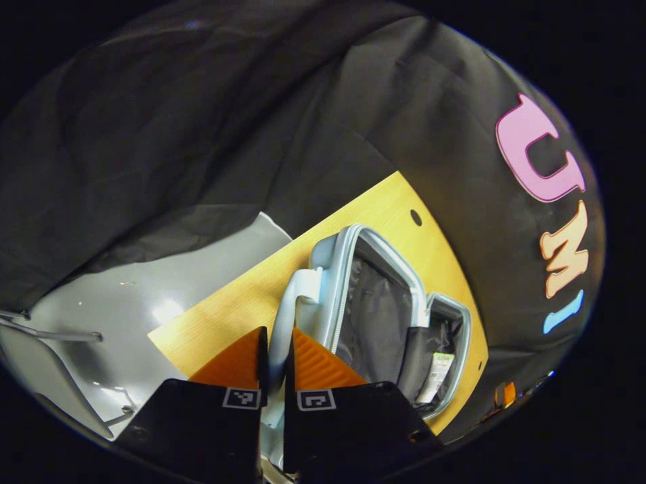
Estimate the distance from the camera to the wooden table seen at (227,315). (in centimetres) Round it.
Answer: 21
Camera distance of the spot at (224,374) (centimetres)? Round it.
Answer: 7
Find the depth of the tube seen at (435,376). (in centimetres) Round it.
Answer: 34
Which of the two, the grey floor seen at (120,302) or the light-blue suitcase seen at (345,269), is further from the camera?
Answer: grey floor
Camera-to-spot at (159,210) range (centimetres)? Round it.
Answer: 52
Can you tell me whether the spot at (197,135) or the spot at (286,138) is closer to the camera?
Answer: spot at (197,135)
